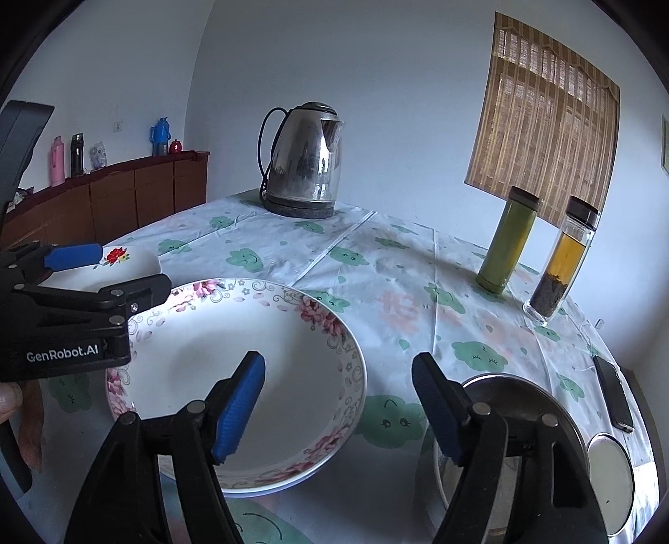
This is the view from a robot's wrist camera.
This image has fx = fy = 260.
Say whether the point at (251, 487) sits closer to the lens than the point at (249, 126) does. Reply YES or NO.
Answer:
YES
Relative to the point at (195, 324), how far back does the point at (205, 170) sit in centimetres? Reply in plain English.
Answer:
180.2 centimetres, approximately.
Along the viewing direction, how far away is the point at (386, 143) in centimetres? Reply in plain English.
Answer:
I'd estimate 148.5 centimetres.
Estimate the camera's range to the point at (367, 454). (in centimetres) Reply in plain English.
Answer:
14.0 centimetres or so.
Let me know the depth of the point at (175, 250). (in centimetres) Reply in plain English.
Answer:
30.5 centimetres from the camera.
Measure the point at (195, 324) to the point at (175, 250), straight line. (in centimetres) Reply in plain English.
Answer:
That's roughly 17.9 centimetres.
